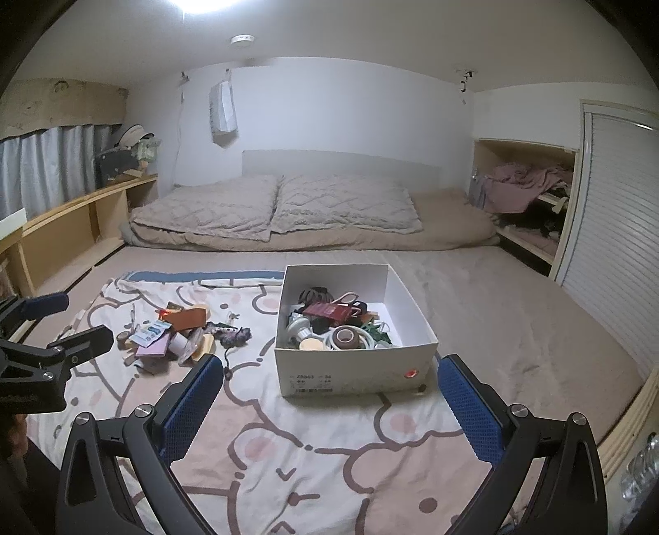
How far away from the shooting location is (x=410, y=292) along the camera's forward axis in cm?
74.5

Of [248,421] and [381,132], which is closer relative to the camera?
[248,421]

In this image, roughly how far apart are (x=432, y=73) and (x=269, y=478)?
1.853 metres

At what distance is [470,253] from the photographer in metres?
1.048

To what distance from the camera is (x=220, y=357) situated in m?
0.428

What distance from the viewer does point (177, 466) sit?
227 millimetres

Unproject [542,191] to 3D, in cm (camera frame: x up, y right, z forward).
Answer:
(40.2, 92.7, 78.3)

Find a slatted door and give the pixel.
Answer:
(618,255)

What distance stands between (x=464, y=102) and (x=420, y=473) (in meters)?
1.878

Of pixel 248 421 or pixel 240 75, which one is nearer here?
pixel 248 421

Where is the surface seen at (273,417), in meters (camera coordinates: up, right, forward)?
(-0.200, -0.087, 0.333)

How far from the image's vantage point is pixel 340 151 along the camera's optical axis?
4.174 feet

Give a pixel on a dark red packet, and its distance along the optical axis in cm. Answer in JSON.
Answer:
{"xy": [329, 313], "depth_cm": 48.2}

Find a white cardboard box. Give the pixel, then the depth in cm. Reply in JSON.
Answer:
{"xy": [350, 370], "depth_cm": 35.7}

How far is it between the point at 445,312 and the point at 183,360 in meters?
0.645

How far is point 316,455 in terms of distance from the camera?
0.916 feet

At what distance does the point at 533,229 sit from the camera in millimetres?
971

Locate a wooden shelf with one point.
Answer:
[74, 222]

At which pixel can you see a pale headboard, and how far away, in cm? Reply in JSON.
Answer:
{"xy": [341, 163], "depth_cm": 130.1}

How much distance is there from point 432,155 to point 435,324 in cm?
121.4

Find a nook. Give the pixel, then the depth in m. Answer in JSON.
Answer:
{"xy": [526, 193], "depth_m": 0.859}

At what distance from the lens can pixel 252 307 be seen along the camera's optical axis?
23.42 inches

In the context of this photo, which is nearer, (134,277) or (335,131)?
(134,277)
